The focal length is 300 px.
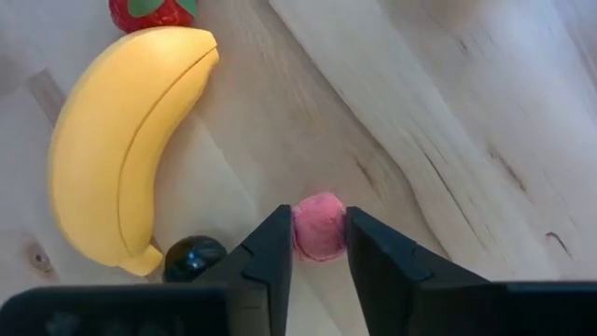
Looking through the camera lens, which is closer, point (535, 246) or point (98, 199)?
point (98, 199)

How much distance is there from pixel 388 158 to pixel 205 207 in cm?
7.8

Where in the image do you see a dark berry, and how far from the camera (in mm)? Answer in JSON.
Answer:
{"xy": [191, 259], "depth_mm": 109}

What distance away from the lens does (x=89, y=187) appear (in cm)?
9.9

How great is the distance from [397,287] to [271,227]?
0.036m

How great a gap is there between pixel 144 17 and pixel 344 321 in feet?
0.457

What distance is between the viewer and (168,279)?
0.110 m

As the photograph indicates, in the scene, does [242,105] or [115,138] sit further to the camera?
[242,105]

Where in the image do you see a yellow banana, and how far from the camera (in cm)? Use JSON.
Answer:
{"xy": [122, 148], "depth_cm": 10.0}

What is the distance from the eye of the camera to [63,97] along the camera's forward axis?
5.12 inches

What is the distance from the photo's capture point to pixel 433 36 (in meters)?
0.123

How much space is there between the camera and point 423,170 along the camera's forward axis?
12.3cm

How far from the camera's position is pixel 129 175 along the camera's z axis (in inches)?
4.07

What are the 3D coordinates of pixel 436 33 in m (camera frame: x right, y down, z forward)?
(0.057, -0.054, 0.123)

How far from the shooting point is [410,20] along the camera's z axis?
124 millimetres

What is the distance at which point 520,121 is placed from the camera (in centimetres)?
12.1

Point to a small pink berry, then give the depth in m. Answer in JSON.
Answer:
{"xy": [318, 227], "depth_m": 0.110}

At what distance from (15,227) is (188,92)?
0.101 metres

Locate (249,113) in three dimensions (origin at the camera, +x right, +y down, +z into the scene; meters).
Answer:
(-0.020, -0.022, 0.126)

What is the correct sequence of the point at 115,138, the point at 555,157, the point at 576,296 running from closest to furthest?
the point at 576,296 → the point at 115,138 → the point at 555,157
